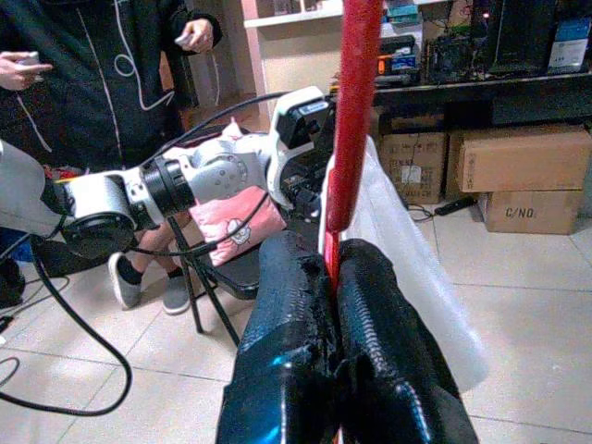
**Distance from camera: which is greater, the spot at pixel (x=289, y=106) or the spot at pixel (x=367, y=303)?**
spot at pixel (x=289, y=106)

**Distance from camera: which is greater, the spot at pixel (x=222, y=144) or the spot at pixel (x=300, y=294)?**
spot at pixel (x=222, y=144)

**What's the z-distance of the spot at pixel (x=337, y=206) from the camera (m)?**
0.085

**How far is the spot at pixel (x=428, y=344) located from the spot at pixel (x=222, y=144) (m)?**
0.339

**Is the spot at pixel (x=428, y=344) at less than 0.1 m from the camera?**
yes

